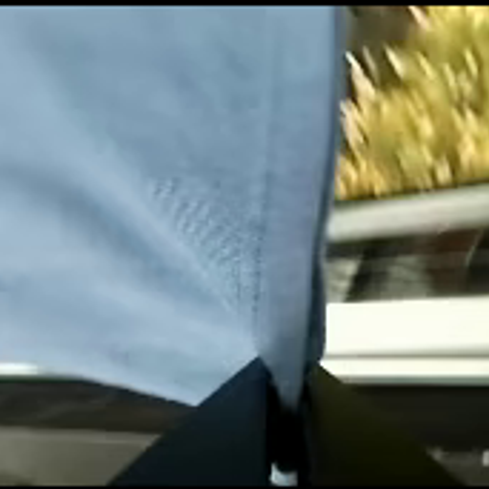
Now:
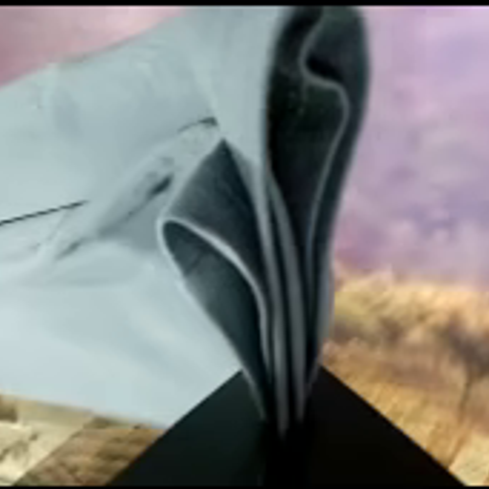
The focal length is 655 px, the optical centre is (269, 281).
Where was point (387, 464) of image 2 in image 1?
on the gripper
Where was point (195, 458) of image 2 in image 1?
on the gripper
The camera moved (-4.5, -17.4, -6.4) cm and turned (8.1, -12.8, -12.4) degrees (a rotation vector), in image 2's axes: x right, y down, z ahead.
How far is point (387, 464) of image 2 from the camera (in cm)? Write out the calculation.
Match in image 1: it moves with the camera, so can't triangulate
Depth ≈ 10.5 cm
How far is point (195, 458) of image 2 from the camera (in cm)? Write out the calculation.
Match in image 1: it moves with the camera, so can't triangulate
Depth ≈ 10.6 cm
